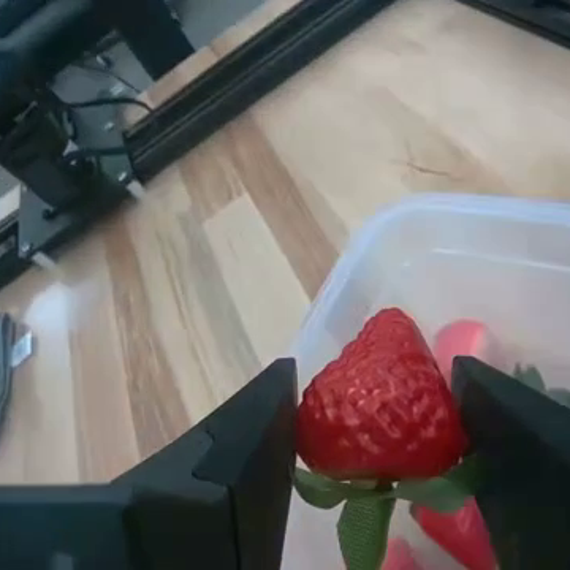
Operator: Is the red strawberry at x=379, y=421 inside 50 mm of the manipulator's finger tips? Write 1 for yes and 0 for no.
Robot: 1
